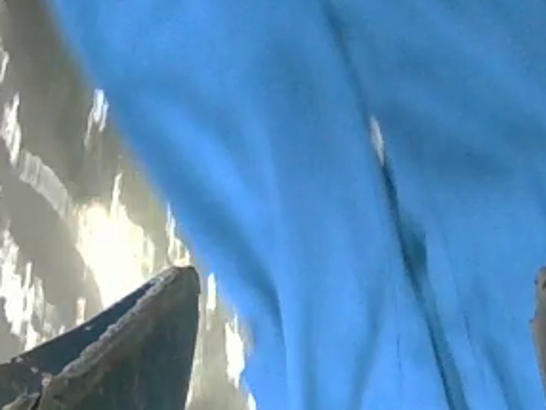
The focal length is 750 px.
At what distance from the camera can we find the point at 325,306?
0.326 meters

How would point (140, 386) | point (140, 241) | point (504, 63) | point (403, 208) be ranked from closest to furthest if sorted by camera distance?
point (140, 386) < point (504, 63) < point (403, 208) < point (140, 241)

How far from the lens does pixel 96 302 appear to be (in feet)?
1.257

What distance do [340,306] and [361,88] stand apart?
9.4 centimetres

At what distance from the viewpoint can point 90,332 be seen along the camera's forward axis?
0.369ft

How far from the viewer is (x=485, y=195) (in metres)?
0.297

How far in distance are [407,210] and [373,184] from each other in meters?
0.018

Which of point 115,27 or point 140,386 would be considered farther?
point 115,27

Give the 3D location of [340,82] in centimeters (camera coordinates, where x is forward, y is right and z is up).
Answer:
(29.9, 2.8, 4.9)

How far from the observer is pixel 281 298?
33.3 cm

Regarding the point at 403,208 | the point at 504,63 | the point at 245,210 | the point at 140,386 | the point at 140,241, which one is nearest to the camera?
the point at 140,386

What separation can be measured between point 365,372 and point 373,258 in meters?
0.054

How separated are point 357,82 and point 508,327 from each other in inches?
4.82

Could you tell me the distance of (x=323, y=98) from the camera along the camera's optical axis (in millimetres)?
302

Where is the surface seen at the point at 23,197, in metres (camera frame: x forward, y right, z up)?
(0.376, -0.118, 0.004)

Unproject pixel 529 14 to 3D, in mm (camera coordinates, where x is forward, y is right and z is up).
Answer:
(275, 98, 73)

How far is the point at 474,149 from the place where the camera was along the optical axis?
29.3cm

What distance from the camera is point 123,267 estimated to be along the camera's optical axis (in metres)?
0.372

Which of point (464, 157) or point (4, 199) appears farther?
point (4, 199)

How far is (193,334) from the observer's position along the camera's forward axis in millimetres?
152

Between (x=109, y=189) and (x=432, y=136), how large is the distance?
0.507ft

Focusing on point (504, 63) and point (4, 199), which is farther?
point (4, 199)
